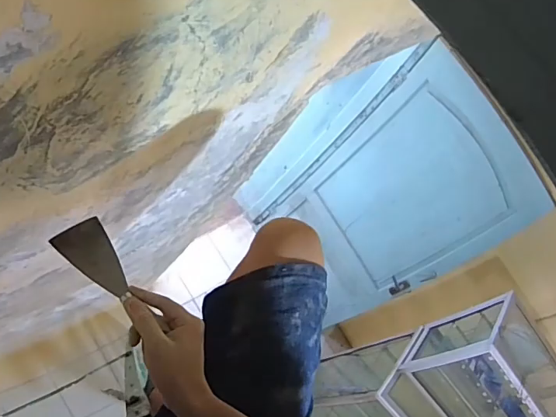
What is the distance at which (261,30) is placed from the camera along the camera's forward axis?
2.130 feet

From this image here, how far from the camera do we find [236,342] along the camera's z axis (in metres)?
0.561

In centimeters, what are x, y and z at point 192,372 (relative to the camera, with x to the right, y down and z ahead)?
(-7.9, 17.2, 47.6)

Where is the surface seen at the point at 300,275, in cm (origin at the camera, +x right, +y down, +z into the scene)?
(3.0, 8.2, 59.0)

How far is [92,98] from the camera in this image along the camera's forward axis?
0.515m

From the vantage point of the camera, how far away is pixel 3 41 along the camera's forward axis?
33.4 cm

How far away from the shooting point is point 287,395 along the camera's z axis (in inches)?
20.77

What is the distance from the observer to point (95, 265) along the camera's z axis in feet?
1.747

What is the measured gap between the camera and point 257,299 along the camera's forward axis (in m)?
0.578

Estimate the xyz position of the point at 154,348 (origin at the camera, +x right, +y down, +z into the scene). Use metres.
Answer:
(-0.121, 0.150, 0.482)

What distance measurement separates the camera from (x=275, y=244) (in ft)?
2.036

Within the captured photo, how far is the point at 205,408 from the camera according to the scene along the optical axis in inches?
18.05
